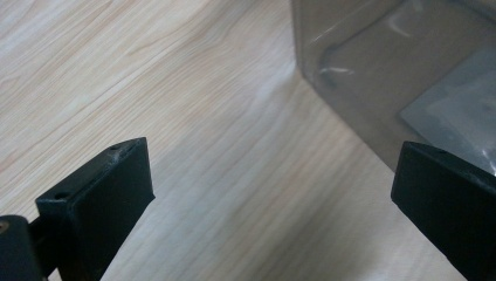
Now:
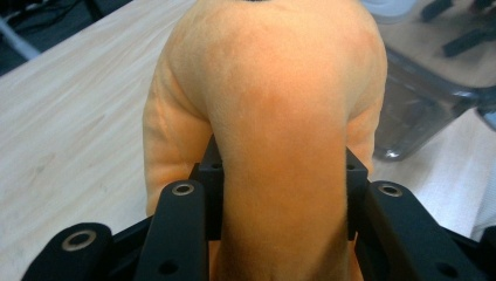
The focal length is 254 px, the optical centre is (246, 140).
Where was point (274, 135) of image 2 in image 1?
out of view
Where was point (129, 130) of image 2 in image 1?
out of view
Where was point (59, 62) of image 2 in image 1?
out of view
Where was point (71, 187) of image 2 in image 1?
out of view
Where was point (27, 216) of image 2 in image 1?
out of view
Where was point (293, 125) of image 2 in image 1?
out of view
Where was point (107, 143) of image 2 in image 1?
out of view
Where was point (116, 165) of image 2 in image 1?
out of view
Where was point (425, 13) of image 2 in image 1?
out of view
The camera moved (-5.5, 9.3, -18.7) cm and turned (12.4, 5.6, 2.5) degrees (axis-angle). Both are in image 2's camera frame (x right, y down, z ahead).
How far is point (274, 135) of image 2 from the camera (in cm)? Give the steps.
Same point in image 1: out of view, so can't triangulate
Depth ≈ 6.8 cm
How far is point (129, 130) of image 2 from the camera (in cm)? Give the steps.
Same point in image 1: out of view, so can't triangulate
Depth ≈ 31.4 cm
